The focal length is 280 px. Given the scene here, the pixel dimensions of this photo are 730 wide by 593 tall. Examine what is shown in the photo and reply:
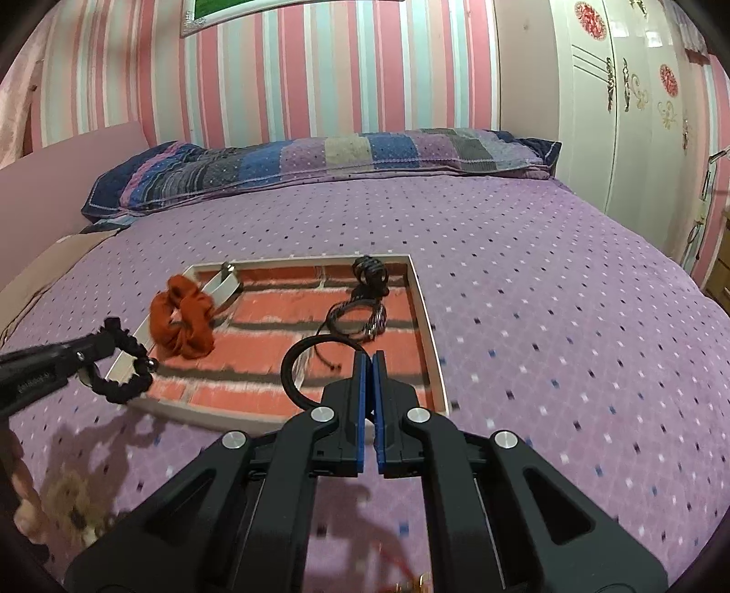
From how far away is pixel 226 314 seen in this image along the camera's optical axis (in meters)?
0.328

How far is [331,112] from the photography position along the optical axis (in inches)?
52.65

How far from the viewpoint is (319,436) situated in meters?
0.070

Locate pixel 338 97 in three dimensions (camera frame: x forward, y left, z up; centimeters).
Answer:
(128.7, 14.0, 106.4)

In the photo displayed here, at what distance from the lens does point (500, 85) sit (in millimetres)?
1193

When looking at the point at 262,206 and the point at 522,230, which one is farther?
the point at 262,206

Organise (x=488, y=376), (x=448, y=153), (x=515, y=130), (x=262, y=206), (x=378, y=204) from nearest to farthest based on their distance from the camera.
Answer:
(x=488, y=376) → (x=378, y=204) → (x=262, y=206) → (x=448, y=153) → (x=515, y=130)

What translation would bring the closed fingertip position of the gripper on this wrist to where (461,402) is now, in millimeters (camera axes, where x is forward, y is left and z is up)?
(89, -82, -59)

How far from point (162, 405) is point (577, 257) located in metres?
0.629

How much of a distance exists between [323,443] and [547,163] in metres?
1.298

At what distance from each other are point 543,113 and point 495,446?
1.430m

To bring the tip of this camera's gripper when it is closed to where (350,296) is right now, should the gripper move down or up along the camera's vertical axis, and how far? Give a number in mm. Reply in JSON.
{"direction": "up", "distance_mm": 30}

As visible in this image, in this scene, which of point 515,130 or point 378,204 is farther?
point 515,130

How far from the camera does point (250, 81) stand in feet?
3.894

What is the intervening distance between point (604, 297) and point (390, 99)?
147.0 centimetres

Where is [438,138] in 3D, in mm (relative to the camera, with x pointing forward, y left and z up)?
(964, -290, 594)

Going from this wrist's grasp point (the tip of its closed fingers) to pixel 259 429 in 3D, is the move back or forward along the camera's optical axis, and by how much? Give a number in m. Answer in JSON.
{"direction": "forward", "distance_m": 0.056}

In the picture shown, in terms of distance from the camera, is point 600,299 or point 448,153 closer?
point 600,299

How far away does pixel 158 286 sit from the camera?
0.407m

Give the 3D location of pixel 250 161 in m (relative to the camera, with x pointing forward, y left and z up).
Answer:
(0.918, 0.425, 0.485)

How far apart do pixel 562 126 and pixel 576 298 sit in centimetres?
102.1

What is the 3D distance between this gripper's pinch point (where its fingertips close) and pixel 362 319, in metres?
0.186

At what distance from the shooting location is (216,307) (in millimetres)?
318

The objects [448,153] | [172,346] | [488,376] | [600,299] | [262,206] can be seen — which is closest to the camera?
[488,376]

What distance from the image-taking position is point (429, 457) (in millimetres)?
60

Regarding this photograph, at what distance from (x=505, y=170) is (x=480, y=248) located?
0.732 meters

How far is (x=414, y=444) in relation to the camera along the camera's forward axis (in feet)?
0.224
